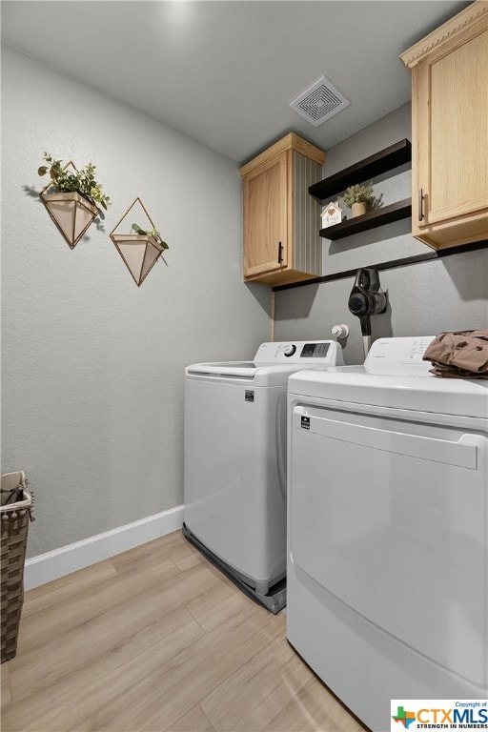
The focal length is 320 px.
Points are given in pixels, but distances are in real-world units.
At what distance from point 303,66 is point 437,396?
5.48 feet

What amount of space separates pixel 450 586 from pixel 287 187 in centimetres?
204

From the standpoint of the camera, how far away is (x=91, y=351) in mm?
1649

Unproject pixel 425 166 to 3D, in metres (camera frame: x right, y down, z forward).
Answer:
(0.77, -0.85, 1.38)

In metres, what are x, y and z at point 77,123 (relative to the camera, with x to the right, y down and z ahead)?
(-0.82, -1.20, 1.60)

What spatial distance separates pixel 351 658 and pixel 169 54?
239cm

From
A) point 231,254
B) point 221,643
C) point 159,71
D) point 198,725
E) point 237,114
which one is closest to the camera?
point 198,725

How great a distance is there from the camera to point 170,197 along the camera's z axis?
76.2 inches

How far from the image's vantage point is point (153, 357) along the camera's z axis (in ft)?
6.16

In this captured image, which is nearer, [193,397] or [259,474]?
[259,474]

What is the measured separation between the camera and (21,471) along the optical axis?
1.40 meters

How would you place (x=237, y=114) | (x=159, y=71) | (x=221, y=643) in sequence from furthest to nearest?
(x=237, y=114) > (x=159, y=71) > (x=221, y=643)

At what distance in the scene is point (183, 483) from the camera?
6.59 feet

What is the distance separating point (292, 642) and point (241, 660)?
0.60 ft

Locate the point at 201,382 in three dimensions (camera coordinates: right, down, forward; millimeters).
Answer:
(-223, 88, 1699)

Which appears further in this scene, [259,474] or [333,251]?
[333,251]

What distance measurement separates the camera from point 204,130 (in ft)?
6.42

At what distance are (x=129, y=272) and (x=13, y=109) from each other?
0.80 meters

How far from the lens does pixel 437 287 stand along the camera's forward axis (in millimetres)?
1619

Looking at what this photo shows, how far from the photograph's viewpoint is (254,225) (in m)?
2.22

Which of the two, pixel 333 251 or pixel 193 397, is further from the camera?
pixel 333 251

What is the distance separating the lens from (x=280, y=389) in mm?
1395

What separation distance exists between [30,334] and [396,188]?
2.02 metres
